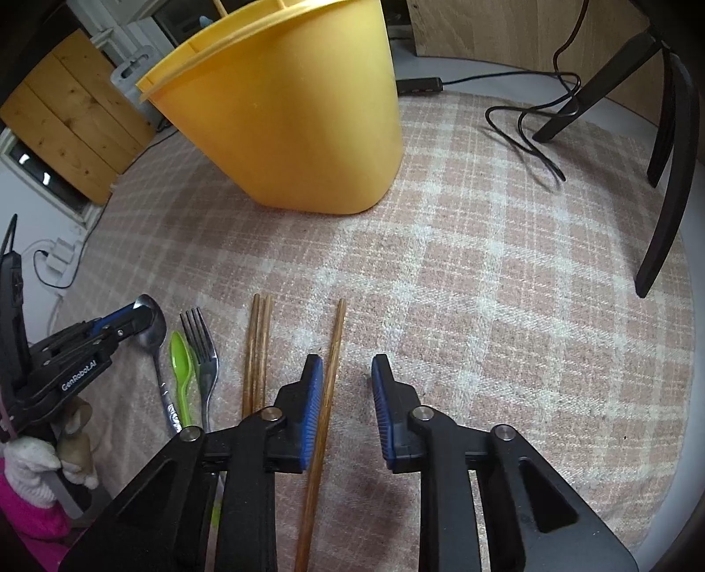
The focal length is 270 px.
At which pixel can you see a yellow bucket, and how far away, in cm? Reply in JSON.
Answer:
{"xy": [299, 123], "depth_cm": 10.3}

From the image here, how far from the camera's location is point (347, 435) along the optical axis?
0.419 feet

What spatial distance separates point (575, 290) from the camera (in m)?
0.117

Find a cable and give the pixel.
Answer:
[520,125]

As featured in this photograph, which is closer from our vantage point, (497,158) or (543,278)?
(543,278)

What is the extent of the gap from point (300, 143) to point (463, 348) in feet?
0.430

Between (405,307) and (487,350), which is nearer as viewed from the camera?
(487,350)

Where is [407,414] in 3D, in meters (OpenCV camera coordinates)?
(0.019, 0.039, 0.079)

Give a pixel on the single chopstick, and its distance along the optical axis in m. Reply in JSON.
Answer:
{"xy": [334, 343], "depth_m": 0.147}

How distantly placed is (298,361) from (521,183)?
190 mm

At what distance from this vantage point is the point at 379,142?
13.4 centimetres

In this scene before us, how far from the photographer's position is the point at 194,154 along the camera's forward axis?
301mm

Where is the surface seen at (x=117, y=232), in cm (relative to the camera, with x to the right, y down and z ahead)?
(-36.3, -9.6, 30.6)

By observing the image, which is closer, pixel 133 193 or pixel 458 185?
pixel 458 185

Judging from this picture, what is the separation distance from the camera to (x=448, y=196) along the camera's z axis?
163 millimetres

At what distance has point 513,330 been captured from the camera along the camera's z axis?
12.3 cm

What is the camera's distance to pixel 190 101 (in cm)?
9.0

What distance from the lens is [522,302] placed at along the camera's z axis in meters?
0.126

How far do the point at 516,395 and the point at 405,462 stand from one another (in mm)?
84

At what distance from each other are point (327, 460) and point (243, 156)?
0.176 meters
